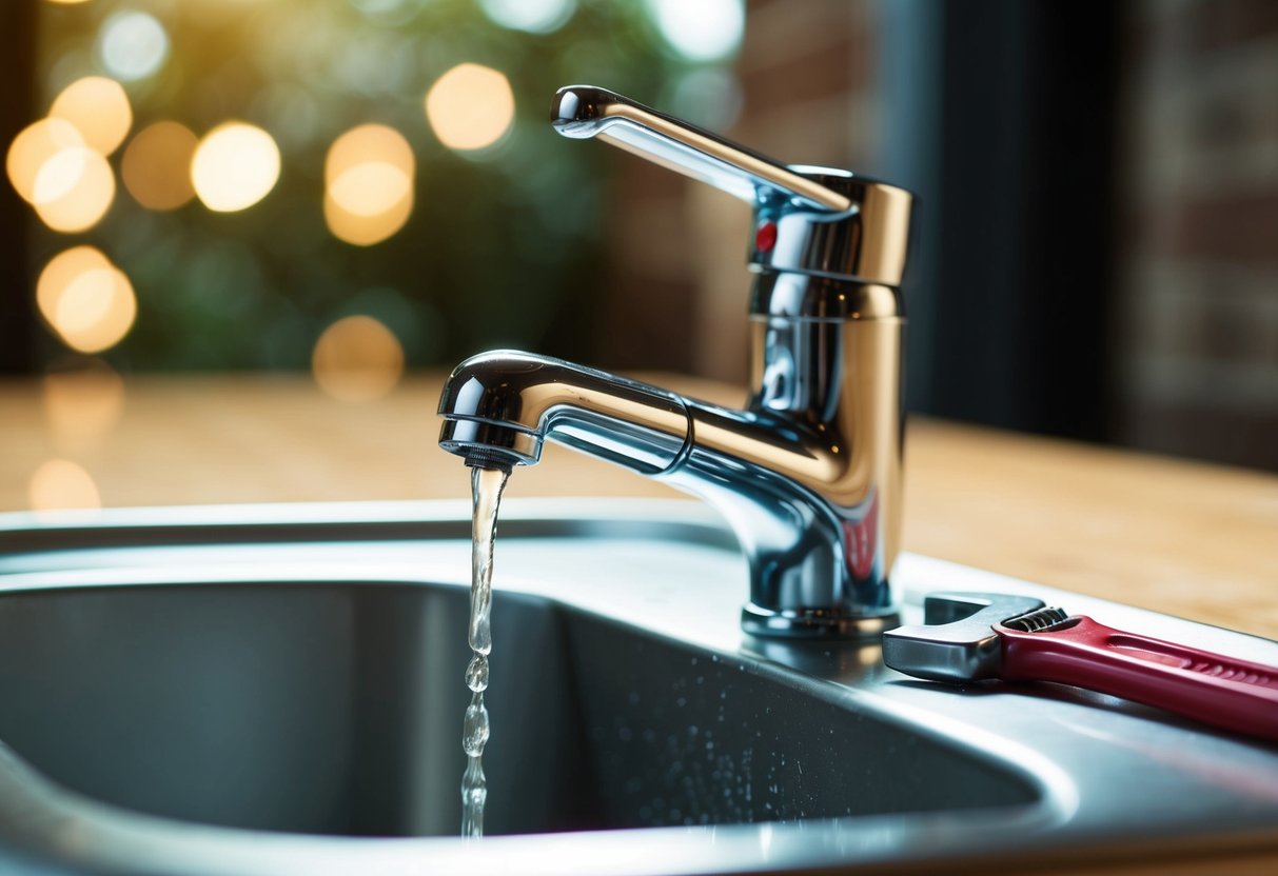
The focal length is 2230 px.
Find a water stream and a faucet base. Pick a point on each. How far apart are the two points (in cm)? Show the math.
Water stream: at (479, 646), depth ≈ 68.6 cm
Faucet base: at (816, 623), depth ≈ 71.1 cm
Difference across the image ≈ 10.5 cm
Depth difference = 71.1 - 68.6 = 2.5 cm
Total distance = sqrt(difference across the image^2 + depth difference^2) = sqrt(10.5^2 + 2.5^2) = 10.8 cm
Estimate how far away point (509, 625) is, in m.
0.802
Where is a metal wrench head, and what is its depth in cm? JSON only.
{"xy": [955, 636], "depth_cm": 65.1}
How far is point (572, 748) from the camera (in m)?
0.787
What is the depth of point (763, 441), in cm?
69.2
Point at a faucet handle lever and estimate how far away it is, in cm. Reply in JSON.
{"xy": [684, 147], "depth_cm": 65.2}
